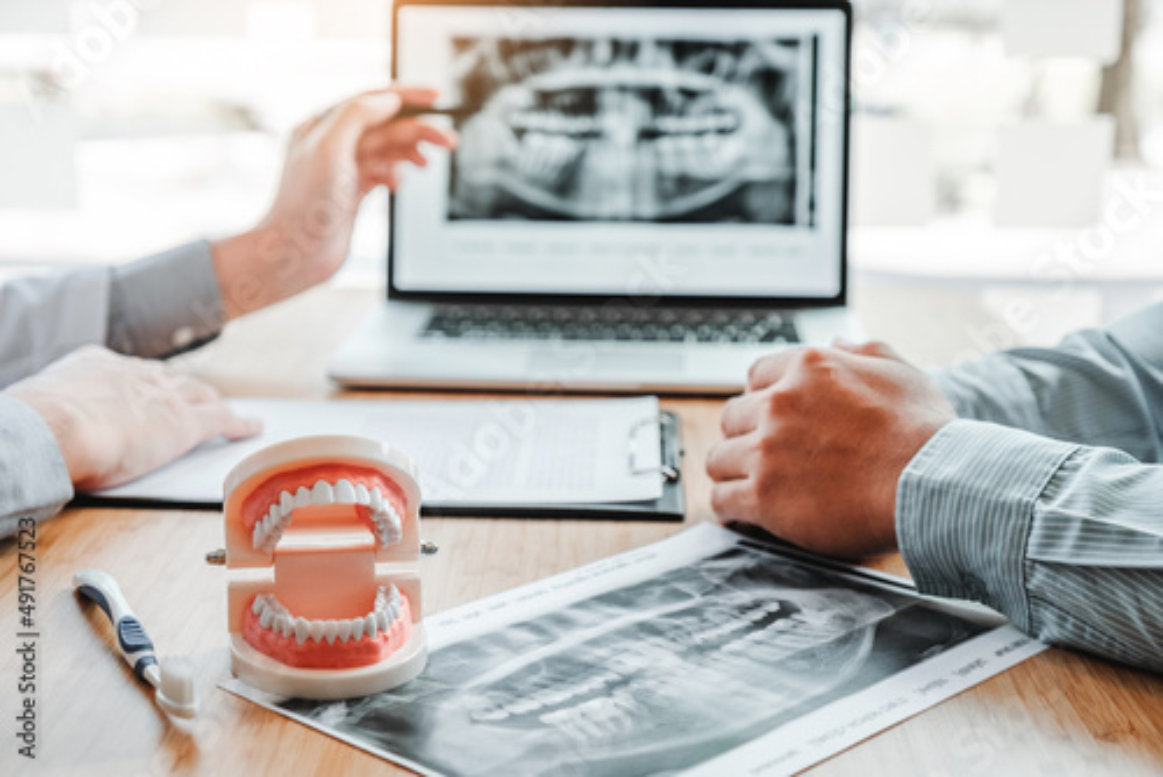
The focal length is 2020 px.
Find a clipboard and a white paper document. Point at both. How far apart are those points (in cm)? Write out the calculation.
Clipboard: at (431, 505), depth: about 105.5 cm
White paper document: at (457, 450), depth: about 113.3 cm
Offset across the image: about 2.8 cm
Depth offset = 113.3 - 105.5 = 7.8 cm
Distance = sqrt(offset across the image^2 + depth offset^2) = sqrt(2.8^2 + 7.8^2) = 8.3 cm
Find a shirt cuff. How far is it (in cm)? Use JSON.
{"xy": [975, 512], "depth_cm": 93.8}
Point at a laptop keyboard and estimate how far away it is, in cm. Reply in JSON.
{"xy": [608, 324], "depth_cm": 137.1}
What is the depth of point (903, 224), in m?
1.72
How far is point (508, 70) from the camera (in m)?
1.44
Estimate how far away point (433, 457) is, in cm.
112.0
